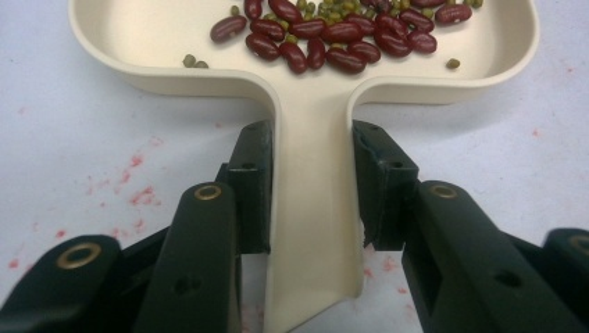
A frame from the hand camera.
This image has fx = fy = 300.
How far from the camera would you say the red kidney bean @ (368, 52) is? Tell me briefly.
Somewhere near 12.5 centimetres.
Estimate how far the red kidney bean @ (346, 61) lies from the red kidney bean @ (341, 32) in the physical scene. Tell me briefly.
Estimated: 1.3 centimetres.
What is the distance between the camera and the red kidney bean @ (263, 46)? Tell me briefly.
Approximately 12.3 centimetres.
